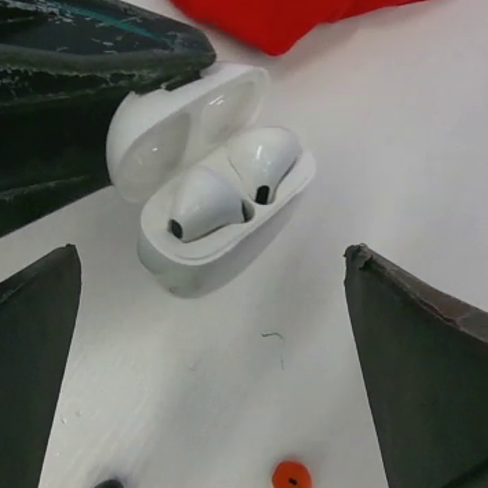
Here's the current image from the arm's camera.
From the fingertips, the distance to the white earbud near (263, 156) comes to 5.0 centimetres.
